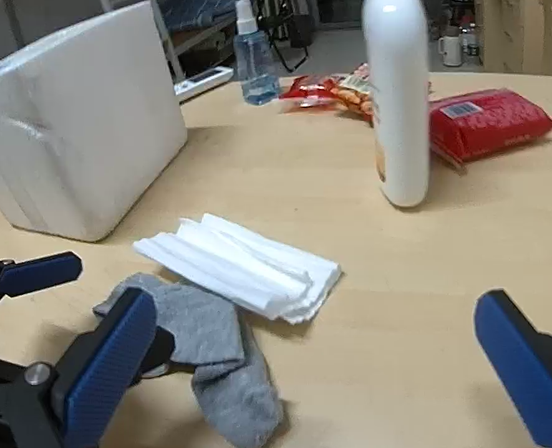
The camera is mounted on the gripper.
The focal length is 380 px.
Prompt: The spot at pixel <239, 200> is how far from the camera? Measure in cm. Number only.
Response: 30.5

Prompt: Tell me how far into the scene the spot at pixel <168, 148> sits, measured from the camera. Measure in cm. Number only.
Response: 37.1

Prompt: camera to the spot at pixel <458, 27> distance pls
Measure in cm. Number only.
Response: 221.8

